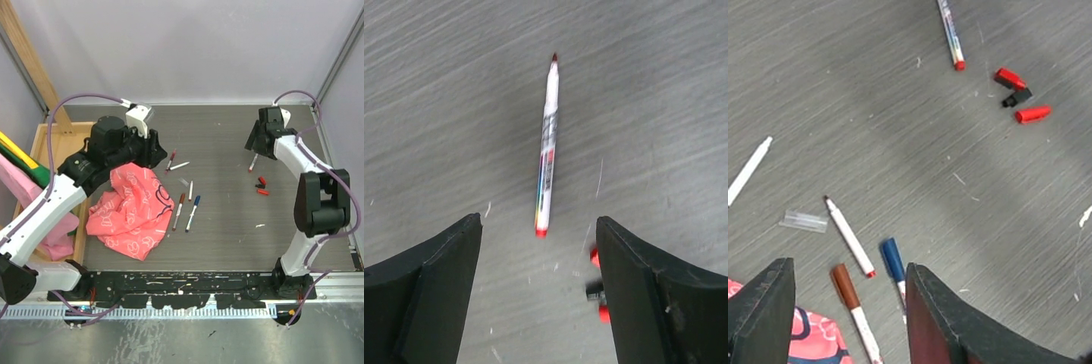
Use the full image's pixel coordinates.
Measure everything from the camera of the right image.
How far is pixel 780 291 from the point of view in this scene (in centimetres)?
11.3

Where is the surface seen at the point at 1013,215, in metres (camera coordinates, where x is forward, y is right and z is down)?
(0.497, 0.106, 0.036)

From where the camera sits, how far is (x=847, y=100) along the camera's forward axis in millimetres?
477

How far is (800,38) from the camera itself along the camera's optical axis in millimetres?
483

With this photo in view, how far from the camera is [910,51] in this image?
1.711 feet

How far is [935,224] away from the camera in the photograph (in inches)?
18.30

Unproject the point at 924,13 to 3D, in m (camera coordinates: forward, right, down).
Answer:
(0.545, 0.015, -0.190)

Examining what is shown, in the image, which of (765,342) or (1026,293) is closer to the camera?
(765,342)

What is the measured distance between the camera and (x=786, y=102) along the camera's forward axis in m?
0.46

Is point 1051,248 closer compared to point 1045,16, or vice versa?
point 1051,248

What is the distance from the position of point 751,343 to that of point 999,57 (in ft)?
1.72

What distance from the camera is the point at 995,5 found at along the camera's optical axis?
0.58 m

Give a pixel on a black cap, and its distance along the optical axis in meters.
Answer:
(1016, 97), 0.533 meters

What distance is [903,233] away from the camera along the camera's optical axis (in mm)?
451

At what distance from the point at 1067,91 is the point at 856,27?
10.14 inches

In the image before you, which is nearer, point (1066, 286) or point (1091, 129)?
point (1066, 286)

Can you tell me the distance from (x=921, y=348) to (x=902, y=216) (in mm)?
347

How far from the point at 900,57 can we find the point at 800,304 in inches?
11.14
